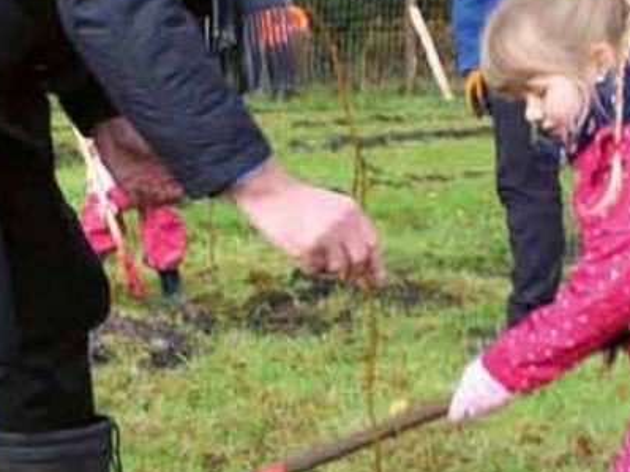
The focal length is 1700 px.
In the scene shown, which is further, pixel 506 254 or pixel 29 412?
pixel 506 254

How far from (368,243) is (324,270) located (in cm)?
9

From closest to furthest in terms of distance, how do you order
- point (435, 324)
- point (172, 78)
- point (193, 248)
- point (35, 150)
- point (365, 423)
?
1. point (172, 78)
2. point (35, 150)
3. point (365, 423)
4. point (435, 324)
5. point (193, 248)

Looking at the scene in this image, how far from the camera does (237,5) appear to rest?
300 centimetres

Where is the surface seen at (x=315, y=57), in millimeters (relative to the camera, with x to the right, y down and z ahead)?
(-1, -2510, 23907)

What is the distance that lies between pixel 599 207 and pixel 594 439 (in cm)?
236

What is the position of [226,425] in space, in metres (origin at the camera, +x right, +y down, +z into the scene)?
(-0.28, 0.60, 5.37)

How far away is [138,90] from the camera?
2673mm

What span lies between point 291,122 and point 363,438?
16.1 metres

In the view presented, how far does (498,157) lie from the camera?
6108 millimetres

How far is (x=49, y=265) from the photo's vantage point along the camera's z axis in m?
3.40

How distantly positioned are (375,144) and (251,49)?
13.7 m

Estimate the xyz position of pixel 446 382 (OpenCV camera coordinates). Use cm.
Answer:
(47, 52, 608)

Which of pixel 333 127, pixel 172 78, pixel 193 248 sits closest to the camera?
pixel 172 78

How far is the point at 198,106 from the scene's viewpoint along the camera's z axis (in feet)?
8.82

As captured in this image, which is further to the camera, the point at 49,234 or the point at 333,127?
the point at 333,127

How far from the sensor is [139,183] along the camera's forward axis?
3.62m

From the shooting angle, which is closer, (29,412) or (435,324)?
(29,412)

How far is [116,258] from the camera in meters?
8.69

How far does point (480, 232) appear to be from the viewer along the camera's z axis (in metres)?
10.3

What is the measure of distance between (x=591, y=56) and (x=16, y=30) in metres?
1.00

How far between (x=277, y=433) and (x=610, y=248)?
251cm

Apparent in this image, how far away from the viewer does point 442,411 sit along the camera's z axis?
3104mm
